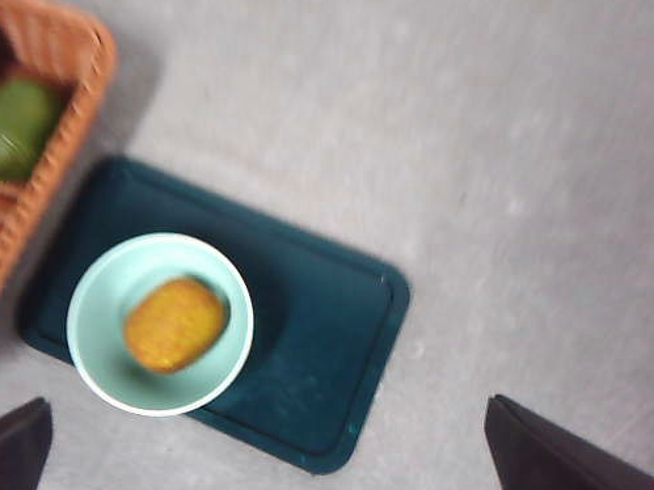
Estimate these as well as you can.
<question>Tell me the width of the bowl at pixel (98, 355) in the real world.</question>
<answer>12 cm</answer>
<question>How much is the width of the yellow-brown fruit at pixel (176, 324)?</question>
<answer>7 cm</answer>
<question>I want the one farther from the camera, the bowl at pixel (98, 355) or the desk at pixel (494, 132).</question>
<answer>The desk</answer>
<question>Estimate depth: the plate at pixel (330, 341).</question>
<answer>44 cm</answer>
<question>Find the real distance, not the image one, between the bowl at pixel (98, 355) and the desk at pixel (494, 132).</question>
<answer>35 cm</answer>
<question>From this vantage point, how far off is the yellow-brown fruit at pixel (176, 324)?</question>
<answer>40 cm</answer>
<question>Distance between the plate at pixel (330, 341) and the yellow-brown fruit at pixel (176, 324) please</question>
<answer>12 cm</answer>
